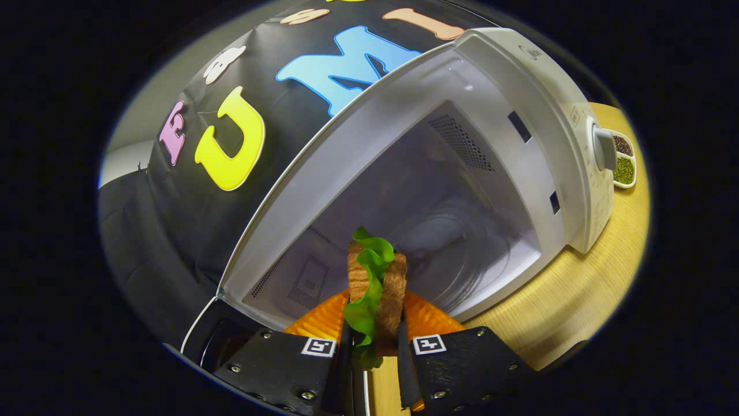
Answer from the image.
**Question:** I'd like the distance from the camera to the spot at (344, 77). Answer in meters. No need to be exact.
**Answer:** 0.36 meters

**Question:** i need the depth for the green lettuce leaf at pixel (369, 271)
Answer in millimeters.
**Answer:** 110 millimeters

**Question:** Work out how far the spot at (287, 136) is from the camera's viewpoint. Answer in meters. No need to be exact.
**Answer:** 0.41 meters

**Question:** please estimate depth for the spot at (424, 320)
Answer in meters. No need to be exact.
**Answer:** 0.09 meters

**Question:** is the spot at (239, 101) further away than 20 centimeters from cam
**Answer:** yes

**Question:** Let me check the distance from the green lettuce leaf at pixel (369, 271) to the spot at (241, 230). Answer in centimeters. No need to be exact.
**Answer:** 56 centimeters

